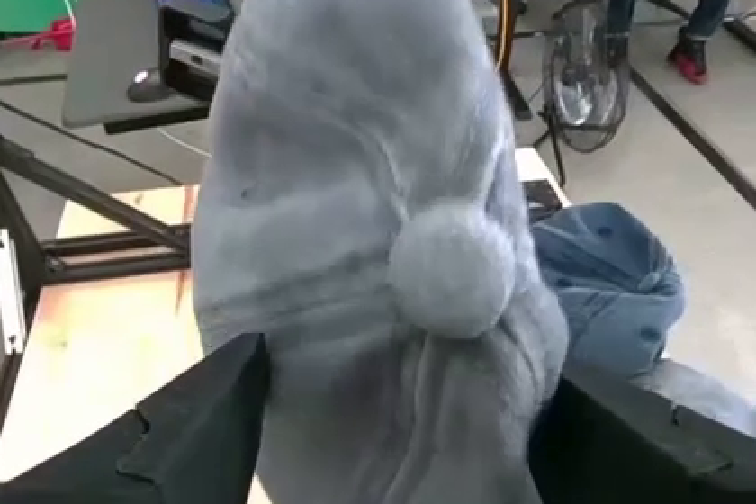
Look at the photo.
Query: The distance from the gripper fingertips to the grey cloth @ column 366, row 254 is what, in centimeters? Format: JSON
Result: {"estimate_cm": 2.4}
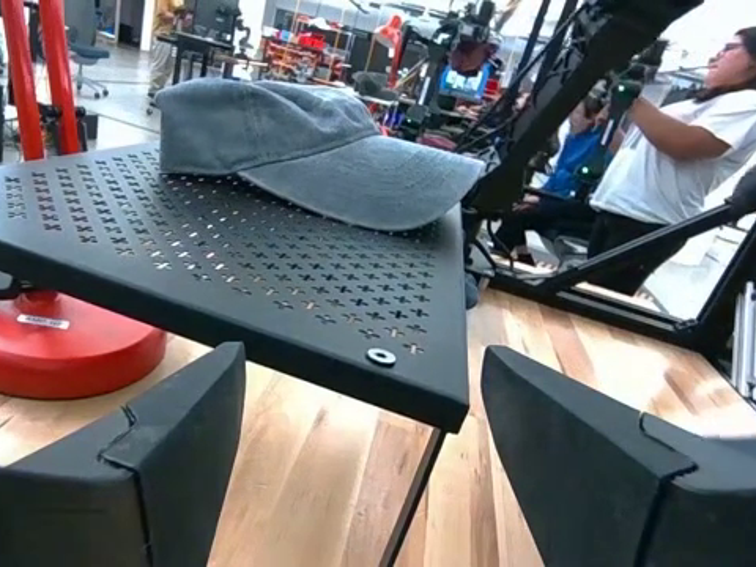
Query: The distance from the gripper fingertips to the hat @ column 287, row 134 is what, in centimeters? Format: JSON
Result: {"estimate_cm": 22.6}
